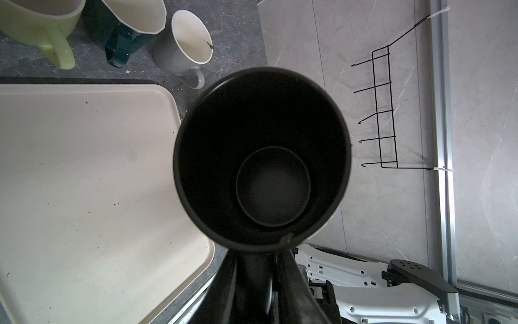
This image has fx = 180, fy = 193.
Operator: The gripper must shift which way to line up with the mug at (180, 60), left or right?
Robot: Left.
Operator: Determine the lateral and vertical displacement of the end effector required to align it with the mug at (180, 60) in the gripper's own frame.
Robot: Left by 5.4 inches / up by 3.3 inches.
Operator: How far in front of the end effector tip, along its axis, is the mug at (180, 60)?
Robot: 11.5 inches.
